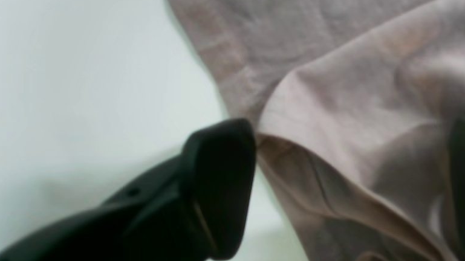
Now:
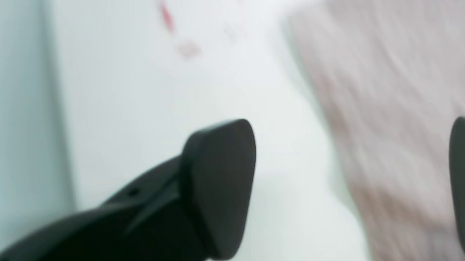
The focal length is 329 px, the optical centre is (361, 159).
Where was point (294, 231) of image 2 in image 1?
[57, 16]
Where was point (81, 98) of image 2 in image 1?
out of view
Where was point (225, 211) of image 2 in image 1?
on the gripper
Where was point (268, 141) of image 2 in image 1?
out of view
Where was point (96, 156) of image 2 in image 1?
out of view
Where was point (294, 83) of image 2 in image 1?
out of view
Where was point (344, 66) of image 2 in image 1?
out of view
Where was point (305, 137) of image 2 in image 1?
out of view
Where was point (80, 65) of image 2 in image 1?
out of view
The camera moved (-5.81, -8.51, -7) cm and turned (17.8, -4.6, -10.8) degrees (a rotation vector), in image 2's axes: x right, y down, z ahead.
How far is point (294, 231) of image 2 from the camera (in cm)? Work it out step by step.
Match in image 1: (57, 16)
Lens distortion: too large to triangulate
Depth by eye ≈ 22.7 cm
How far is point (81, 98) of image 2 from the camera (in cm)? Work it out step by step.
Match in image 1: out of view, so can't triangulate
Depth by eye ≈ 30.2 cm
